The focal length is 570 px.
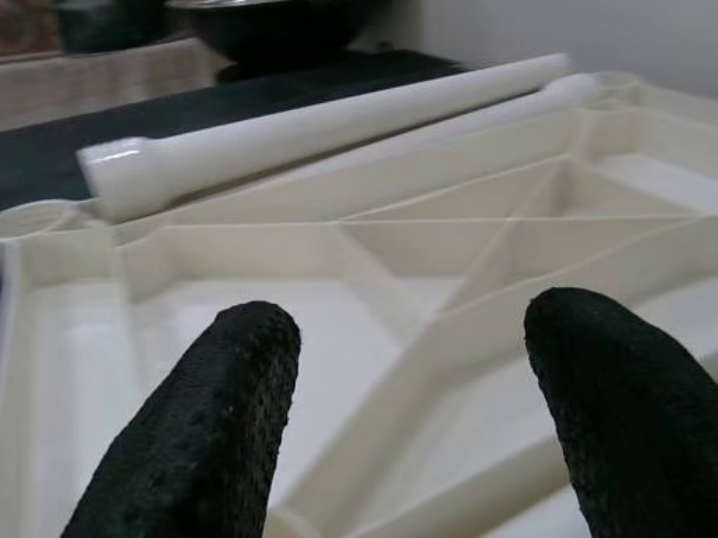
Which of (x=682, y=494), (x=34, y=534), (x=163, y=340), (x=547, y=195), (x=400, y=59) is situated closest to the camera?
(x=682, y=494)

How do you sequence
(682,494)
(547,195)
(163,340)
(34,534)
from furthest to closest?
(547,195) → (163,340) → (34,534) → (682,494)

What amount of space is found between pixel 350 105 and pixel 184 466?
361 mm

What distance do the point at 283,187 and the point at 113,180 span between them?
101 mm

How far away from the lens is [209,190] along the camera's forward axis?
359mm

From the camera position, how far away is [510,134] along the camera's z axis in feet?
1.268

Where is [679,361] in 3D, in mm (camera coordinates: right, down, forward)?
(40, 12, 70)

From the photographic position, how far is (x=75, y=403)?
0.228 meters

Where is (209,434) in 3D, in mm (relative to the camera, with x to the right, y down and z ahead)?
(-16, 18, 63)

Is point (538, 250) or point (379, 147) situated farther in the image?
point (379, 147)

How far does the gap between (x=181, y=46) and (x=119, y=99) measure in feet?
0.477

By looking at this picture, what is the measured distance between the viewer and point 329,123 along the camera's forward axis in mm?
381

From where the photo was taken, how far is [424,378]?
229 millimetres

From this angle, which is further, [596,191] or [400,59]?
[400,59]

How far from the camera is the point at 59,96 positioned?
979mm

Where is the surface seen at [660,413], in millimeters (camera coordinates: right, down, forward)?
(35, 17, 64)

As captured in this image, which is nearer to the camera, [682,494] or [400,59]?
[682,494]

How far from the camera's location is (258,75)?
0.828 metres

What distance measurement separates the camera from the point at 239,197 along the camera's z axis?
0.340 meters

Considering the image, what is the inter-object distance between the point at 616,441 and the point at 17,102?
1.118 m

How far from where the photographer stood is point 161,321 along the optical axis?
0.276 metres

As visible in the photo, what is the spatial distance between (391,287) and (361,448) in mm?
94

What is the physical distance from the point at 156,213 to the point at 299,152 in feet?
0.314
